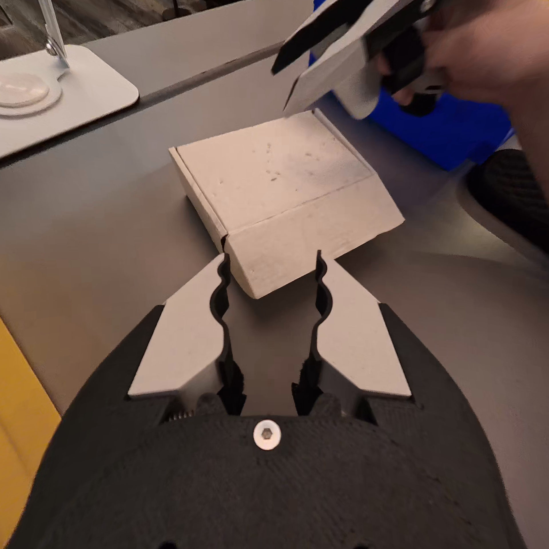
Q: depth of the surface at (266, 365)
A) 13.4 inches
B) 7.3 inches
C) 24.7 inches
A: B
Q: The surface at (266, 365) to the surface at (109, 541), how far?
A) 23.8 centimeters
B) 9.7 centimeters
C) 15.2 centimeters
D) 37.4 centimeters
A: C
